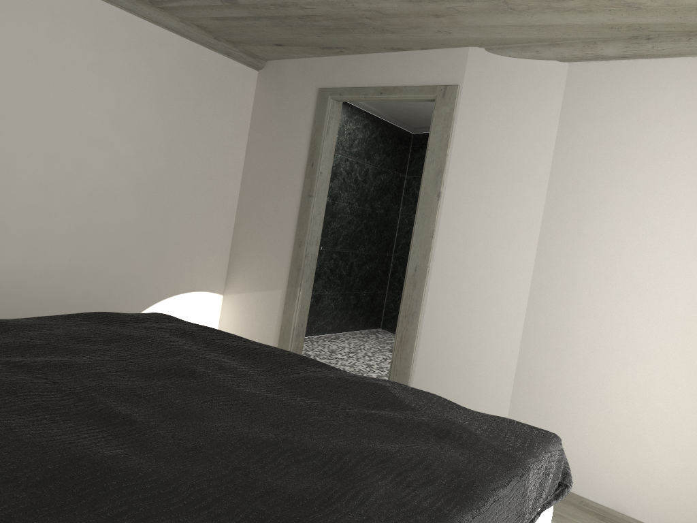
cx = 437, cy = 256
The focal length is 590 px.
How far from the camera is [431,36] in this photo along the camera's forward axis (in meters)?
4.15

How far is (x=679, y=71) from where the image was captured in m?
3.48

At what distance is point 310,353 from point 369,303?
1990mm

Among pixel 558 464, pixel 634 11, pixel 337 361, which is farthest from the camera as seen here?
pixel 337 361

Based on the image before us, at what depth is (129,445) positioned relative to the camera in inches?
57.6

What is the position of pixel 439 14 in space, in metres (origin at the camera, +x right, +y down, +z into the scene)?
(0.01, -1.51, 3.72)

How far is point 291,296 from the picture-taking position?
5.14m

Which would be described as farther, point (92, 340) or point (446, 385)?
point (446, 385)

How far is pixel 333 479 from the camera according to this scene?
148 centimetres

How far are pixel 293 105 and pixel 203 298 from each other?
1968 millimetres

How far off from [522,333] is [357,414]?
2.12 meters

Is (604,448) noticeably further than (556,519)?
Yes

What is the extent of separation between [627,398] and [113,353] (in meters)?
2.71

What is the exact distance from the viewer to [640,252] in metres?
3.54

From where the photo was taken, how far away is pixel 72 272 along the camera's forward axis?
4406 mm

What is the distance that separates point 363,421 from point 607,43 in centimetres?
282

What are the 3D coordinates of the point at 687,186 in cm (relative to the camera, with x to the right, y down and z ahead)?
(143, -40, 340)

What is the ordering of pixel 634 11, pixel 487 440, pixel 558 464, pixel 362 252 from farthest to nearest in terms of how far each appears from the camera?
pixel 362 252 > pixel 634 11 > pixel 558 464 > pixel 487 440

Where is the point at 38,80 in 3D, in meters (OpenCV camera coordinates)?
(-2.68, -1.18, 3.99)

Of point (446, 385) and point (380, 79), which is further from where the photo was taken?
point (380, 79)

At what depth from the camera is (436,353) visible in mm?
4234

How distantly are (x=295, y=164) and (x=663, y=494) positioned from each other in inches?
151

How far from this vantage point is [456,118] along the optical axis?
425cm
